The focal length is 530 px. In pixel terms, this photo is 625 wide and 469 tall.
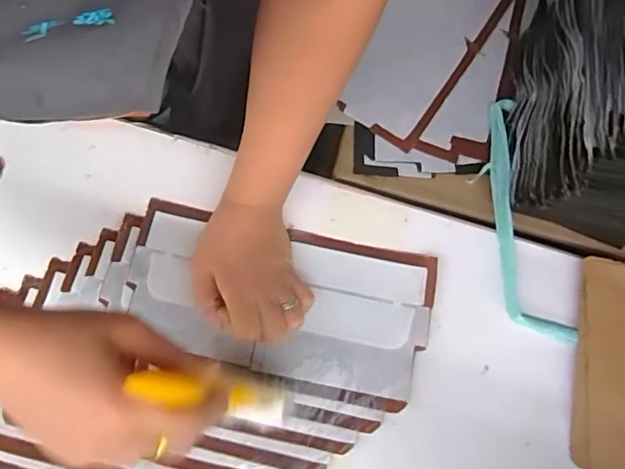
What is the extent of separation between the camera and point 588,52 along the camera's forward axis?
38.2cm

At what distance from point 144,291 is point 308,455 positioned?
17.8cm

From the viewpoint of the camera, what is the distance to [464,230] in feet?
1.51

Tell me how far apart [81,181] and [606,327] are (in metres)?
0.45

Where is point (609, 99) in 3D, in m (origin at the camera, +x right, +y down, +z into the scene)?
(0.195, -0.090, 0.356)

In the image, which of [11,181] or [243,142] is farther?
[11,181]

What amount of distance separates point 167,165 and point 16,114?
19.4cm

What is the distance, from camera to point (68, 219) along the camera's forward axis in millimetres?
436

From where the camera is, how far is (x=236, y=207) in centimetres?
39.8

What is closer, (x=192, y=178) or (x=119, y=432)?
(x=119, y=432)

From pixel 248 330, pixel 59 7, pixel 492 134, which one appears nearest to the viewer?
pixel 59 7

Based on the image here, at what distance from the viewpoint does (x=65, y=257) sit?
42.8 cm

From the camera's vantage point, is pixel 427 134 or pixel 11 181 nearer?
pixel 11 181

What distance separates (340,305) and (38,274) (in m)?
0.25

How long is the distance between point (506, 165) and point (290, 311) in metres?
0.24

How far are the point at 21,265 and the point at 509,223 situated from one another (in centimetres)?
41.2

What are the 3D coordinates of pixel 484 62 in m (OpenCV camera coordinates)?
(0.169, -0.171, 0.521)

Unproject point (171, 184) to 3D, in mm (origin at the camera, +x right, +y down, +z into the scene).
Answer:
(-123, -44, 449)

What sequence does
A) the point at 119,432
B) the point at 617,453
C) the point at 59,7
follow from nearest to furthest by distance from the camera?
the point at 59,7
the point at 119,432
the point at 617,453

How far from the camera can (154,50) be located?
8.52 inches

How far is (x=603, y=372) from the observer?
440 mm

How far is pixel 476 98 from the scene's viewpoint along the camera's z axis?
51.1cm

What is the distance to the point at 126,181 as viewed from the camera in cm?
44.5
